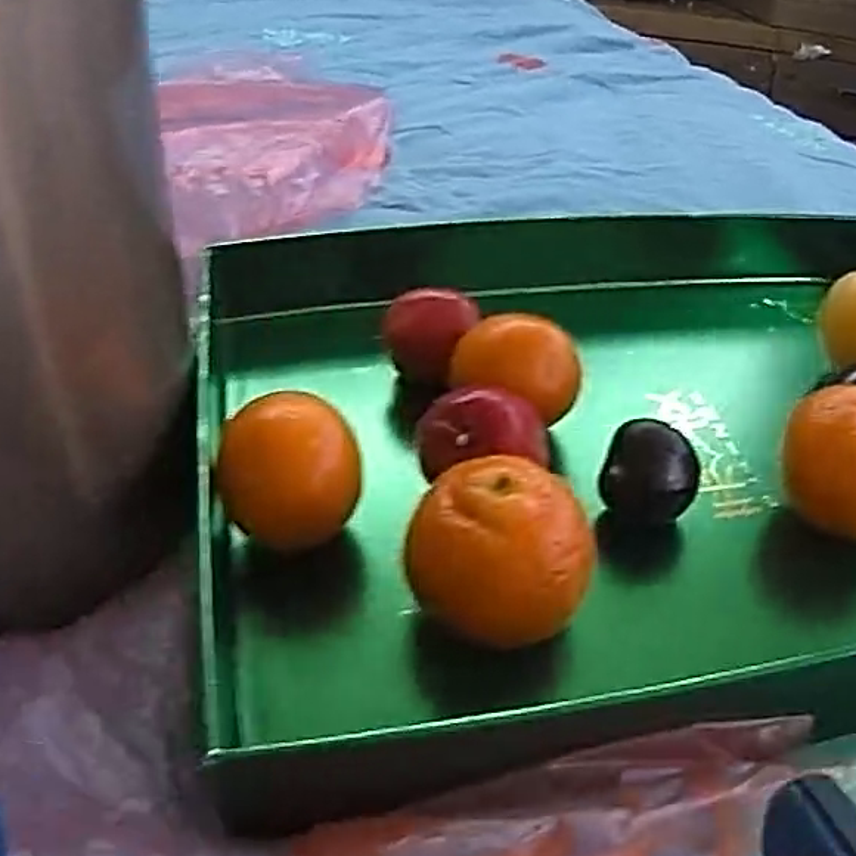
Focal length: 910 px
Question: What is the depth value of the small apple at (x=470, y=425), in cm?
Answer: About 23.5 cm

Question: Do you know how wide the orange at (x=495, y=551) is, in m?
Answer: About 0.043 m

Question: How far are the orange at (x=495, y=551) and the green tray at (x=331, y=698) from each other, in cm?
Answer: About 5.1 cm

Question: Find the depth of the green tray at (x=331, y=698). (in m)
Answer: About 0.206 m

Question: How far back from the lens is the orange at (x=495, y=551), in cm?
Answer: About 19.7 cm

